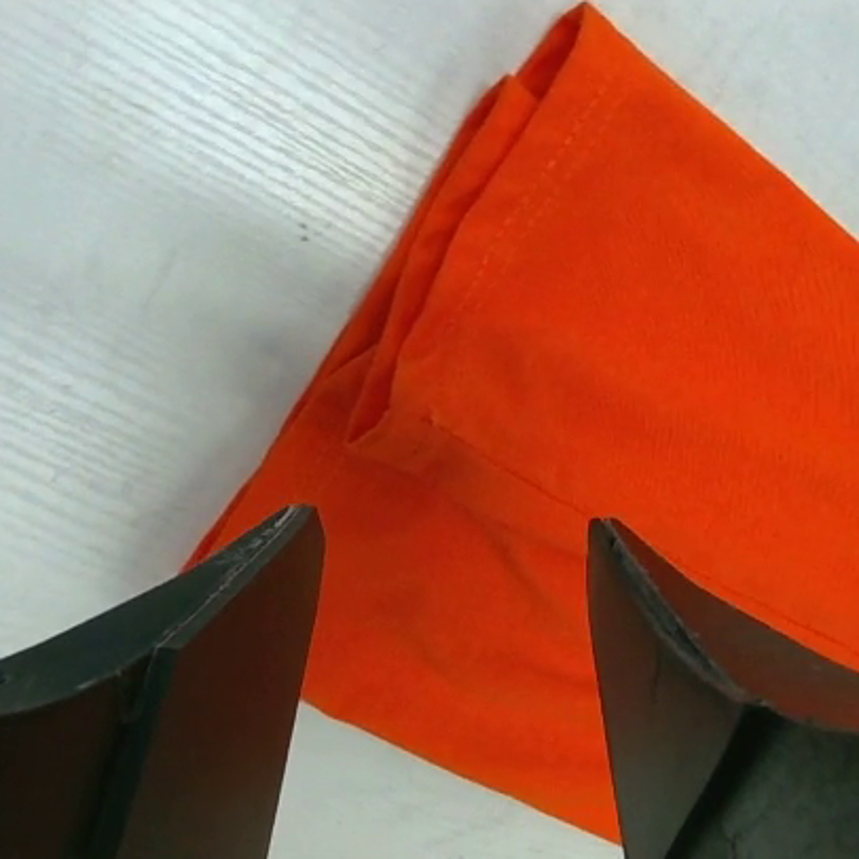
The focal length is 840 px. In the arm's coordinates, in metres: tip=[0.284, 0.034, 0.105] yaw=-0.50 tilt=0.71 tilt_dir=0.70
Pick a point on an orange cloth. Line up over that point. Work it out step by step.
Orange cloth: pixel (616, 322)
Going straight down, the gripper lands at: (387, 450)
Error right in the picture ≈ 0.074 m
Error up in the picture ≈ 0.028 m
Picture right, in the arm's axes = (cos(yaw), sin(yaw)) = (cos(-0.50), sin(-0.50)) = (0.878, -0.479)
Picture up, in the arm's axes = (-sin(yaw), cos(yaw)) = (0.479, 0.878)
Move = error right × picture right + error up × picture up = 0.074 × (0.878, -0.479) + 0.028 × (0.479, 0.878) = (0.078, -0.011) m
Target = tip + move = (0.284, 0.034) + (0.078, -0.011) = (0.362, 0.023) m
Length of the move = √(0.078² + (-0.011)²) = 0.079 m
Lined up to begin with (within 0.02 m)? 0.079 ≥ 0.02, so no
